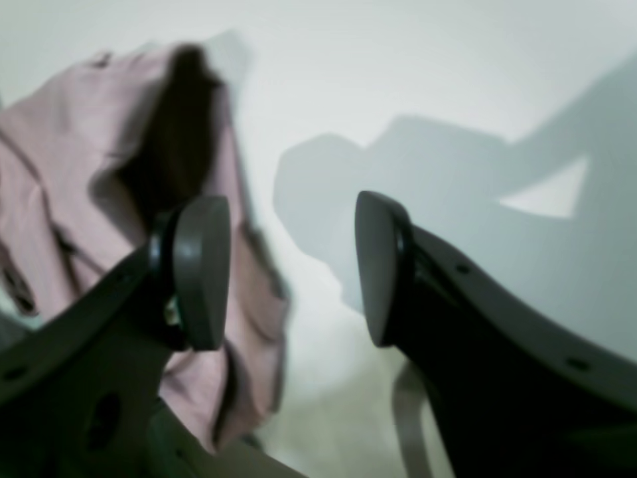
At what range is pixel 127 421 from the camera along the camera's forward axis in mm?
71

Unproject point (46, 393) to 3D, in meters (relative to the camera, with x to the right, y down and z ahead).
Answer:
(-0.040, 0.023, 0.049)

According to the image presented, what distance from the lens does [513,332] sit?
62 millimetres

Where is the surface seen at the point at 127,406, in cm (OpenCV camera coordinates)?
(-3.9, 3.4, 7.1)

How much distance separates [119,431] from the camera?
0.07 m

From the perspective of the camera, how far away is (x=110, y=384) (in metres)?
0.07

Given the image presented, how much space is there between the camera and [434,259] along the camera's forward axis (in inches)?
3.21

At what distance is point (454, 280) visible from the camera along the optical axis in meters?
0.07

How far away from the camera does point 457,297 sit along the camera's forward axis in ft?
0.24

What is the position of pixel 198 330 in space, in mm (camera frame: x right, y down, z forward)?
(-29, 22, 86)

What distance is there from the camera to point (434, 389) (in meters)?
0.08

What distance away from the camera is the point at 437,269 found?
80 millimetres
